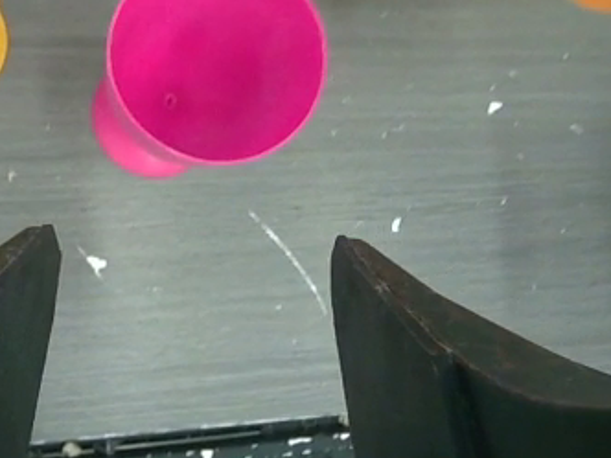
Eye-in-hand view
1. I want the one farther from the camera, pixel (x=562, y=39) or pixel (x=131, y=357).
A. pixel (x=562, y=39) B. pixel (x=131, y=357)
A
2. Give the depth of pixel (x=315, y=203) relative to the camera.
A. 94.3 cm B. 45.4 cm
B
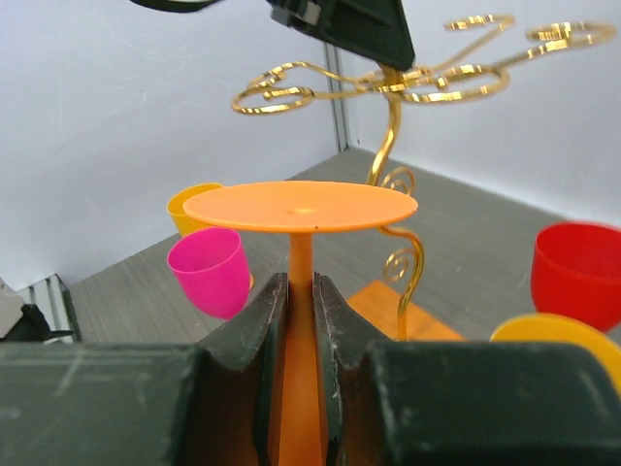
3. I want the one farther from the camera, pixel (x=506, y=244) or pixel (x=411, y=287).
A. pixel (x=411, y=287) B. pixel (x=506, y=244)
B
4. Give the depth of pixel (x=475, y=207) relative to the camera.
A. 67.4 cm B. 275.6 cm C. 136.3 cm D. 33.3 cm
A
